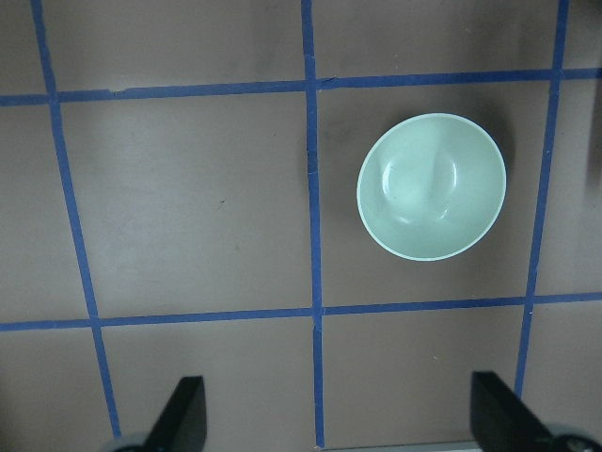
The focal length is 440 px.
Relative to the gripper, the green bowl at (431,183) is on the right.
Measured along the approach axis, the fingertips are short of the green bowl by 288 mm.
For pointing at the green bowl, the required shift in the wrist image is up.
